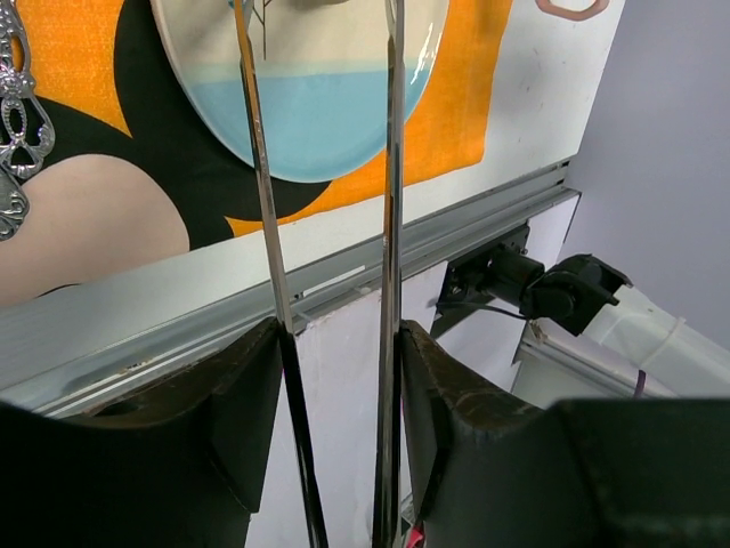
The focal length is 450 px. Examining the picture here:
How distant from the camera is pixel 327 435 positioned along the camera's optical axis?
465 millimetres

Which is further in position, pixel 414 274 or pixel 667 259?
pixel 667 259

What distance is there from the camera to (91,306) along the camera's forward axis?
0.225m

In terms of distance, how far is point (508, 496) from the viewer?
0.051 metres

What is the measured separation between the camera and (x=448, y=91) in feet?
1.190

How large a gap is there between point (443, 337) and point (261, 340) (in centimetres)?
48.8

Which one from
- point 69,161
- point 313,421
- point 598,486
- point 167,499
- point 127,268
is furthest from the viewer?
point 313,421

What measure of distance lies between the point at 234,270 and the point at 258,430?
179 millimetres

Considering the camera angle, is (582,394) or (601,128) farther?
(582,394)

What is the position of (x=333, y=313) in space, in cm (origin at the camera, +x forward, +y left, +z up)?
(37.7, 1.9, -2.9)

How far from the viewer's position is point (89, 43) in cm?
17.7

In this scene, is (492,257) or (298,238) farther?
(492,257)

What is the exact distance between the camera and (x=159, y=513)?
0.064 m

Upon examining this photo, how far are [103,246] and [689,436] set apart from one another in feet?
0.775

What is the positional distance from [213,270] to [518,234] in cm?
46.0

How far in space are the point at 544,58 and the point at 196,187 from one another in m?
0.411

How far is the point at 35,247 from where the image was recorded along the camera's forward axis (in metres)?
0.194

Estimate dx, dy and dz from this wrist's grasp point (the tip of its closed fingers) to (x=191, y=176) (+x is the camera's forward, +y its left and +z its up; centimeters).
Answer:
(8.3, 8.1, 7.0)

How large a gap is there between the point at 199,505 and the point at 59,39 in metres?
0.182

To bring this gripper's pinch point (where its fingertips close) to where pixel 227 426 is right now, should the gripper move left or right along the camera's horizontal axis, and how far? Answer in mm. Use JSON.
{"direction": "left", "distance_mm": 21}

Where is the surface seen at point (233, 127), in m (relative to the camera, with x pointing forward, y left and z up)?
(0.232, 0.064, 0.079)

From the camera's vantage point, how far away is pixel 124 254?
0.739 feet

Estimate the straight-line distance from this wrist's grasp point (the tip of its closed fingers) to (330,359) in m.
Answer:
0.263

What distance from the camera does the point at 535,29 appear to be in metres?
0.431

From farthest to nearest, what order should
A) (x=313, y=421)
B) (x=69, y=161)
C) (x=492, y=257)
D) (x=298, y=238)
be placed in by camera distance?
(x=492, y=257), (x=313, y=421), (x=298, y=238), (x=69, y=161)

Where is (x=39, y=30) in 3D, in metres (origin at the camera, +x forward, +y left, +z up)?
(0.164, 0.118, 0.092)

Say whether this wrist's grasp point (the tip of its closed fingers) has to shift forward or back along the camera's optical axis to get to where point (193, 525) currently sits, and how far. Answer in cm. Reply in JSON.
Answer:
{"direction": "back", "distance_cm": 7.5}
